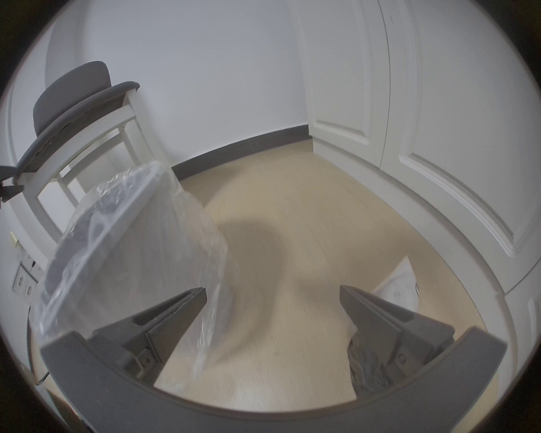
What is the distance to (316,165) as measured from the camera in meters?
0.552

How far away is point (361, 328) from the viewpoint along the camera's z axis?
0.201 ft

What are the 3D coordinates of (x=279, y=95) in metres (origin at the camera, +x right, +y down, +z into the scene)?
(0.046, -0.622, 0.613)

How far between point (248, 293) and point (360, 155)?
0.451 m

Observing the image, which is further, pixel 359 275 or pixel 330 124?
pixel 330 124

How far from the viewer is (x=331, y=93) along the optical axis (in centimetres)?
34.5

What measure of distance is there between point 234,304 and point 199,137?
760mm

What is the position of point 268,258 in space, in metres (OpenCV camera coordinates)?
(-0.003, 0.086, 0.301)

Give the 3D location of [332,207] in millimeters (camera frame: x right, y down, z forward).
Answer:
(167, -26, 369)

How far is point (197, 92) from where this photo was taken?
50.6 centimetres

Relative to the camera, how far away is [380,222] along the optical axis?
0.988ft

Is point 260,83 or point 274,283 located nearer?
point 274,283

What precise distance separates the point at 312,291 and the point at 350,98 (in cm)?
47.3

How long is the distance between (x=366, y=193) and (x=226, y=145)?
27.29 inches

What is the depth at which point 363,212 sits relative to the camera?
334 millimetres

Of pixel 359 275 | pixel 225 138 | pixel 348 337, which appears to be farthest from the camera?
pixel 225 138

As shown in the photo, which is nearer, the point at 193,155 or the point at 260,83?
the point at 260,83

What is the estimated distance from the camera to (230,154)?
0.751m

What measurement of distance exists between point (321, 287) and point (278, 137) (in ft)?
2.547

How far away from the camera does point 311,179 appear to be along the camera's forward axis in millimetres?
486

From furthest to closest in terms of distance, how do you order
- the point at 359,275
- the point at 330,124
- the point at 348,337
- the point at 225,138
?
the point at 225,138
the point at 330,124
the point at 359,275
the point at 348,337

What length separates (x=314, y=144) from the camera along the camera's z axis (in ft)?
2.012

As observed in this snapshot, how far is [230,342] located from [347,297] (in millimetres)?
223
